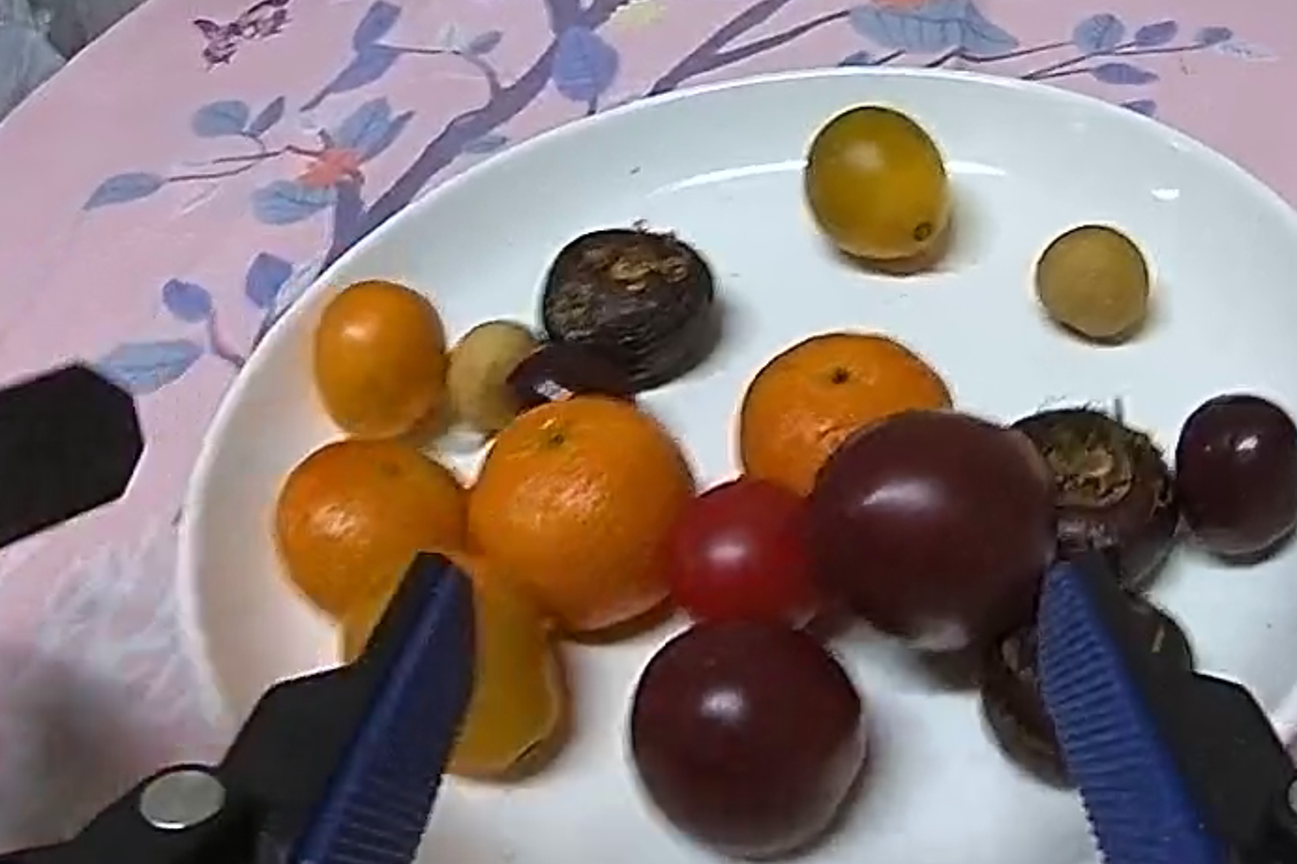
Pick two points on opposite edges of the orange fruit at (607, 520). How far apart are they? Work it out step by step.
Real size ~ 4.2 cm
Opposite edges: (502, 431), (666, 570)
Apparent size = sqrt((666 - 502)**2 + (570 - 431)**2) = 215 px
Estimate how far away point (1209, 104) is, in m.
0.340
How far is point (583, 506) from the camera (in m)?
0.205
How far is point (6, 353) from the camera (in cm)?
35.5
